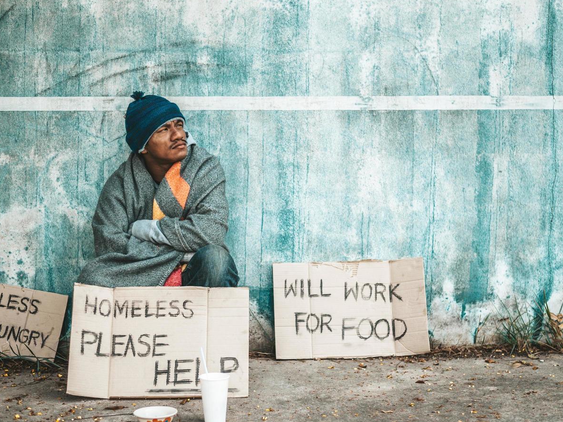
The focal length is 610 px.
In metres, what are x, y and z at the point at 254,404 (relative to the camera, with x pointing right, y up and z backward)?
(-0.11, -0.82, -2.55)

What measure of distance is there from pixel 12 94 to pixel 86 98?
0.42 metres

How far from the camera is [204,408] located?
2.27 m

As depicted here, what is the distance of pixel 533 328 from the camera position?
3.49 m

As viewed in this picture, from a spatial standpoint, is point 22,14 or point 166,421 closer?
point 166,421

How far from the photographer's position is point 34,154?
11.2ft

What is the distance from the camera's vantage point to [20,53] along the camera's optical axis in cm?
341

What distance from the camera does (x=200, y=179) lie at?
10.2ft

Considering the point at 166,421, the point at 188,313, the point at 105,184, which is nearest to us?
the point at 166,421

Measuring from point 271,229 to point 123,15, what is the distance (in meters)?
1.45

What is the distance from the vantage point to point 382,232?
11.4ft

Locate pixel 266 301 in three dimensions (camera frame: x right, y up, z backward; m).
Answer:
(-0.08, -0.52, -3.45)

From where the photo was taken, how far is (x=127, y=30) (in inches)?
134

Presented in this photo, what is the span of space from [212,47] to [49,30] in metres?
0.92

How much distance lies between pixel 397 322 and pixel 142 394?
146 cm

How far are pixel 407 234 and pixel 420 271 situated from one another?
224 mm

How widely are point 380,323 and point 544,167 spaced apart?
131cm

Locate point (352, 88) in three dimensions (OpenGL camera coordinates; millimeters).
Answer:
(403, 691, -3463)

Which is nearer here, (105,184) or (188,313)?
(188,313)

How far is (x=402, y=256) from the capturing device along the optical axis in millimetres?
3493

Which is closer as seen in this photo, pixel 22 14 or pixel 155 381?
pixel 155 381

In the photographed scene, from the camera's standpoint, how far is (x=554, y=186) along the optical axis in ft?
11.5

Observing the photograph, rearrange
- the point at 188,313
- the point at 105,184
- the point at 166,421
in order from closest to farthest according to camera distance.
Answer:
the point at 166,421 → the point at 188,313 → the point at 105,184
